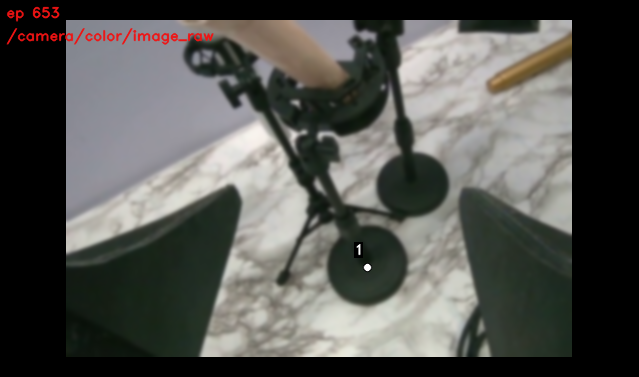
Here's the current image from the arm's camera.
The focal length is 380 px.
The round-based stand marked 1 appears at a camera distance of 503 mm.
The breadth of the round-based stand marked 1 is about 108 mm.
